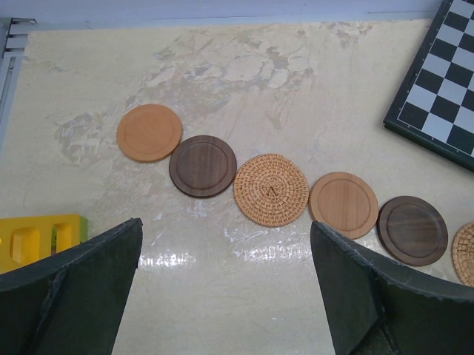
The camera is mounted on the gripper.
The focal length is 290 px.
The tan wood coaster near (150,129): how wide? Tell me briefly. I'd put it at 0.088 m.
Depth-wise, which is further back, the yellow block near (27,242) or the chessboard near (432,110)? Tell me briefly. The chessboard, by depth.
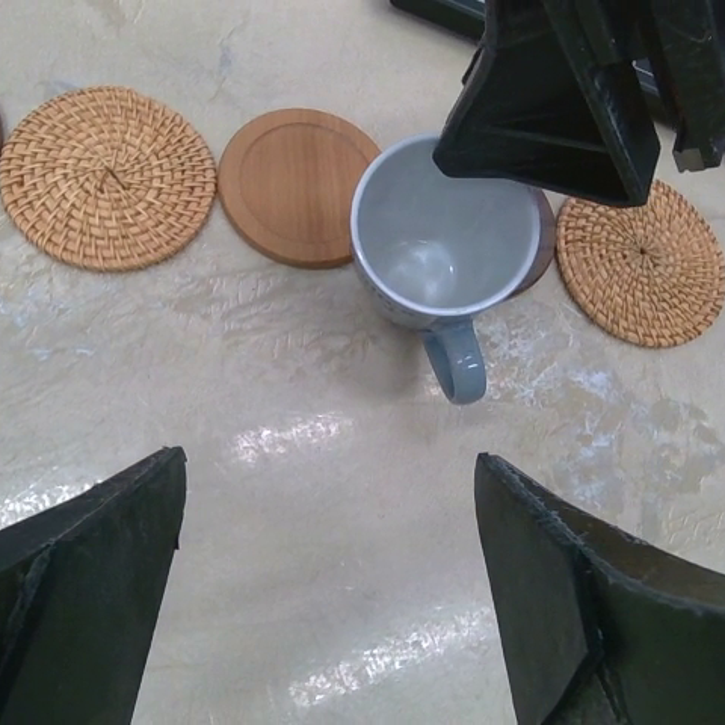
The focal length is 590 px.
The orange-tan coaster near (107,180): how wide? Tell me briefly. I'd put it at 0.099 m.
